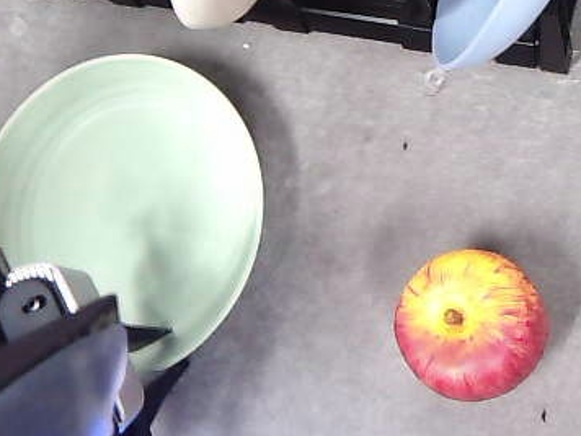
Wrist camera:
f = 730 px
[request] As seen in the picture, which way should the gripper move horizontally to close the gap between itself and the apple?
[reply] right
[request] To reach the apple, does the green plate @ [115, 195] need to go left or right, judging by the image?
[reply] right
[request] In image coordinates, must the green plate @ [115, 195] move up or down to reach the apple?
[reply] down
